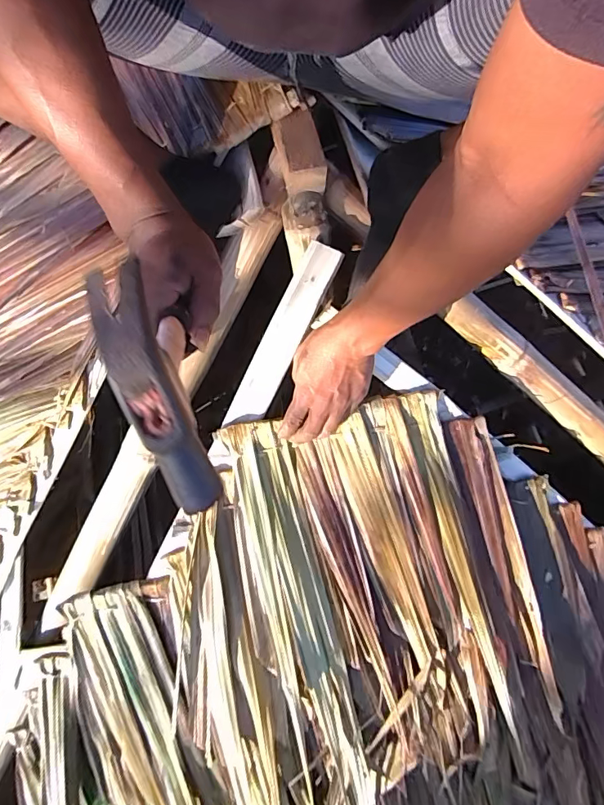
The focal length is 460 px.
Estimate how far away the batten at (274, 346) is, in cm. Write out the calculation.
Opposite edges: (328, 246), (240, 422)
Actual span ≈ 23.1 cm
Span in the image = √((328 − 240)² + (422 − 246)²) = 197 px
Depth = focal length × actual span / span in the image = 460 × 23.1 / 197 = 53.9 cm
